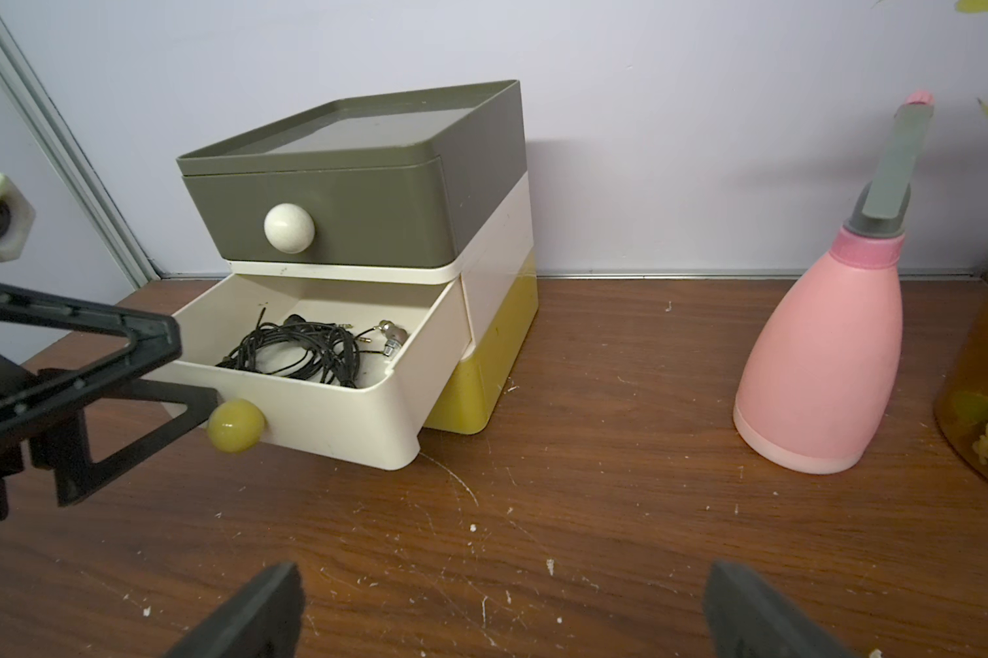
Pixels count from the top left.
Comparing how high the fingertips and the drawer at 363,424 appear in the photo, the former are lower.
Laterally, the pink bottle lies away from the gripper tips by 20 cm to the right.
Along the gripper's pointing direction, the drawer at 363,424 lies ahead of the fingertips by 14 cm.
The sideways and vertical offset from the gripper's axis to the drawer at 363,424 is 7 cm to the left and 6 cm down.
